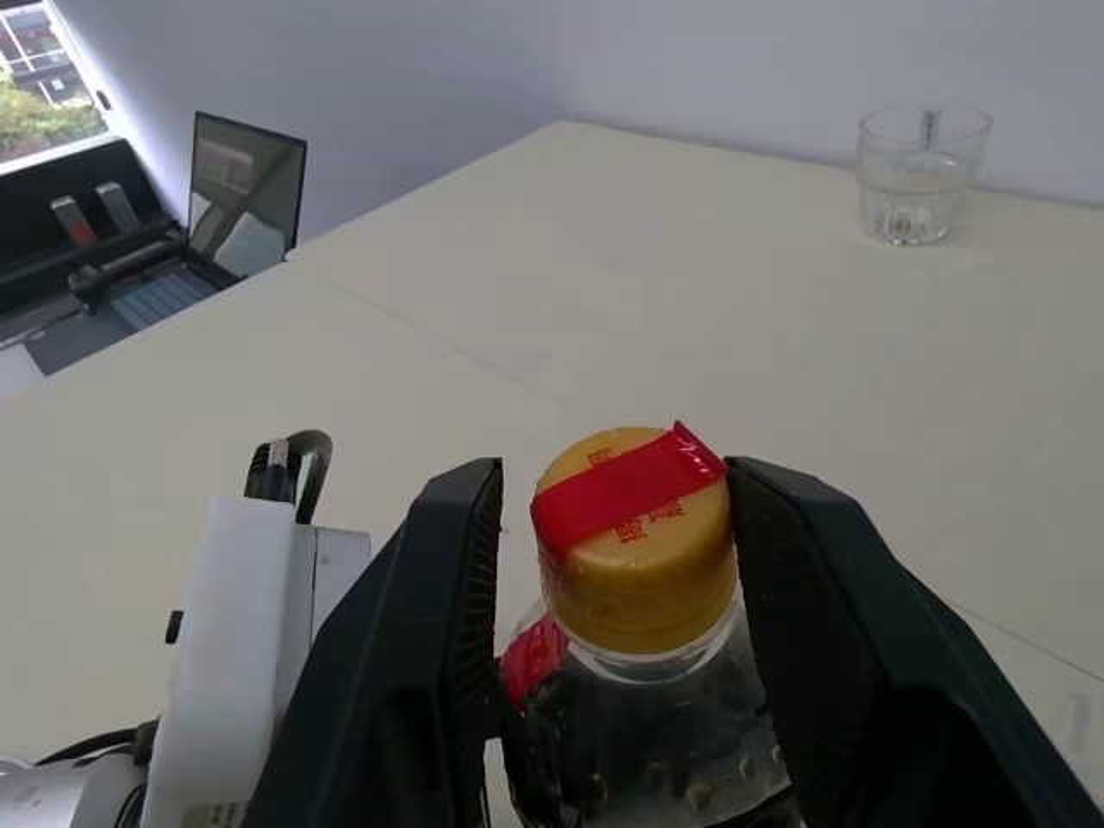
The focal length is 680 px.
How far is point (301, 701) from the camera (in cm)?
5.8
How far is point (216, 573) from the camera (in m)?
0.10
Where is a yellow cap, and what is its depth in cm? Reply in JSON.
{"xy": [646, 585], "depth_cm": 9.1}
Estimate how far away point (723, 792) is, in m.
0.10
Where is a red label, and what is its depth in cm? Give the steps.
Location: (642, 482)
Edge pixels: (539, 535), (708, 450)
Size in pixels = sqrt((708 - 539)^2 + (535 - 450)^2) = 189 px
True size ≈ 2.6 cm
Distance from the camera = focal length * true size / size in pixels = 680 * 2.6 / 189 = 9.4 cm
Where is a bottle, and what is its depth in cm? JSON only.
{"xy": [639, 720], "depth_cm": 9.9}
